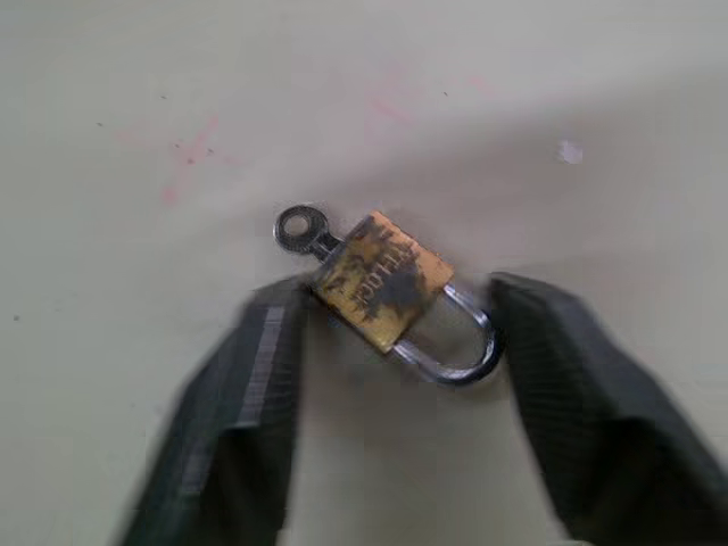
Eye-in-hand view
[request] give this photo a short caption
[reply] worn brass padlock between gripper fingers
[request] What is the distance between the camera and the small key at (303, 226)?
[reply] About 11.0 centimeters.
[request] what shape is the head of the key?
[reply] round, like a ring
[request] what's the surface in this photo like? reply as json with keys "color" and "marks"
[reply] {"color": "off-white", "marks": "faint pink smudges and small dark specks"}
